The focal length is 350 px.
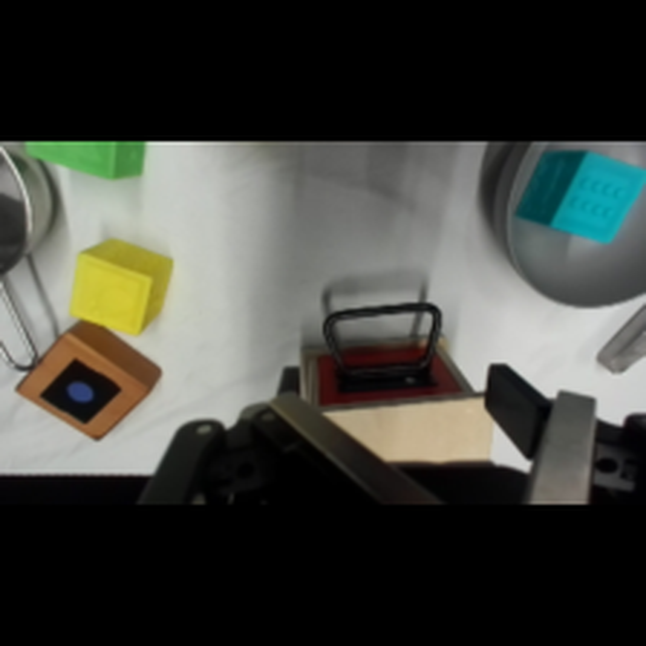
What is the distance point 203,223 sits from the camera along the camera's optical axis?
12.35 inches

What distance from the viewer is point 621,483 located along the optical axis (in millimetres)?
100

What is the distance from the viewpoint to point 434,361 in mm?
334

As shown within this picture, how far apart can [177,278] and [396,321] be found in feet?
0.725

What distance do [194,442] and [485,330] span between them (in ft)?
1.146

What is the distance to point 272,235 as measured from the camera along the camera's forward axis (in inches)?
12.63

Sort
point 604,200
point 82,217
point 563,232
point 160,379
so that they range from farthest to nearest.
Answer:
1. point 160,379
2. point 563,232
3. point 82,217
4. point 604,200

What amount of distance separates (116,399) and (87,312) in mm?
96

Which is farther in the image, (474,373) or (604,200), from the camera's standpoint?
(474,373)

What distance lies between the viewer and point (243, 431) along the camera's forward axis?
0.355 feet

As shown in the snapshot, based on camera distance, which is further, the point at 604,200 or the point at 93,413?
the point at 93,413

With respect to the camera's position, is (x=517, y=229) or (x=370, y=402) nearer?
(x=370, y=402)

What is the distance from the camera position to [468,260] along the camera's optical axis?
0.341 metres

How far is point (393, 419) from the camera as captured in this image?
0.277 metres

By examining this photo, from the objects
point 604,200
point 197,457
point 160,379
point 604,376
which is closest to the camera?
point 197,457

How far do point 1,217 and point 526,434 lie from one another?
1.365 feet

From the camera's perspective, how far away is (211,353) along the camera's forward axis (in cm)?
36.6

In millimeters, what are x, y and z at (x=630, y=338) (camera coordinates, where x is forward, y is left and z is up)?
(377, -331, -12)

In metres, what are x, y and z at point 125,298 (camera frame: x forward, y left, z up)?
(0.285, 0.163, 0.024)

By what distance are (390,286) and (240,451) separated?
27.2cm

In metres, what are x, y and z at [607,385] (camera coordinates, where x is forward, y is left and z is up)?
(0.413, -0.335, -0.068)

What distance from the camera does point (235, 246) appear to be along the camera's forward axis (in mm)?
323

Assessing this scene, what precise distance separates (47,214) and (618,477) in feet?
1.270
